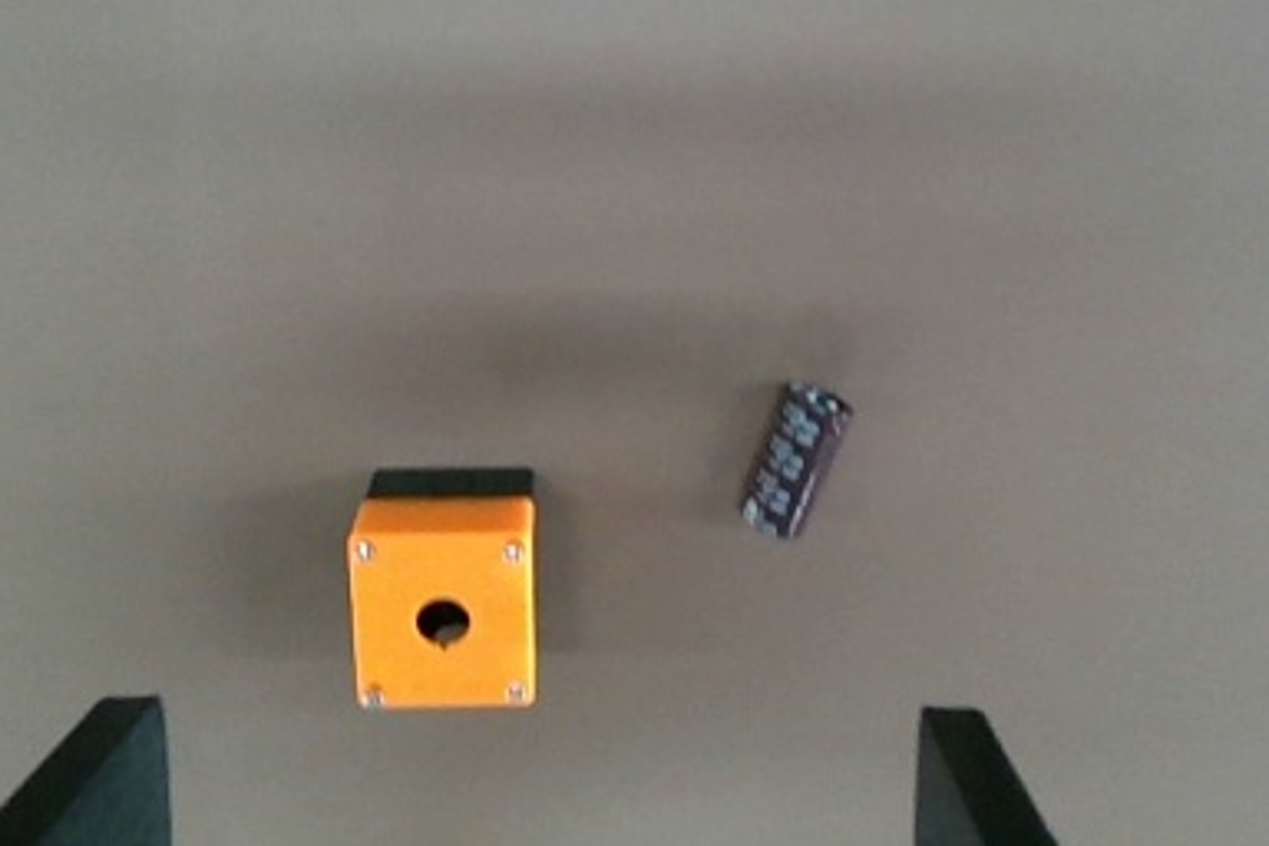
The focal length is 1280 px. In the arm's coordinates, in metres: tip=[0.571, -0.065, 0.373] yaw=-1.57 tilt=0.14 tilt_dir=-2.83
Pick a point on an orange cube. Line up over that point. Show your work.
Orange cube: pixel (441, 603)
Where the gripper would land: (563, 190)
Error right in the image ≈ -0.054 m
Error up in the image ≈ -0.164 m
Image right, in the arm's axes = (cos(yaw), sin(yaw)) = (cos(-1.57), sin(-1.57)) = (0.001, -1.000)
Image up, in the arm's axes = (-sin(yaw), cos(yaw)) = (1.000, 0.001)
Move = error right × image right + error up × image up = -0.054 × (0.001, -1.000) + (-0.164) × (1.000, 0.001) = (-0.164, 0.054) m
New position = tip + move = (0.571, -0.065) + (-0.164, 0.054) = (0.407, -0.011) m
Distance to move = √((-0.164)² + 0.054²) = 0.173 m
Already lined up (within 0.02 m)? 0.173 ≥ 0.02, so no
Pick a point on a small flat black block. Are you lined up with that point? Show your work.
Small flat black block: pixel (798, 461)
Where the gripper would land: (563, 190)
Error right in the image ≈ 0.097 m
Error up in the image ≈ -0.114 m
Image right, in the arm's axes = (cos(yaw), sin(yaw)) = (cos(-1.57), sin(-1.57)) = (0.001, -1.000)
Image up, in the arm's axes = (-sin(yaw), cos(yaw)) = (1.000, 0.001)
Move = error right × image right + error up × image up = 0.097 × (0.001, -1.000) + (-0.114) × (1.000, 0.001) = (-0.114, -0.097) m
New position = tip + move = (0.571, -0.065) + (-0.114, -0.097) = (0.457, -0.162) m
Distance to move = √((-0.114)² + (-0.097)²) = 0.150 m
Lined up (within 0.02 m)? 0.150 ≥ 0.02, so no
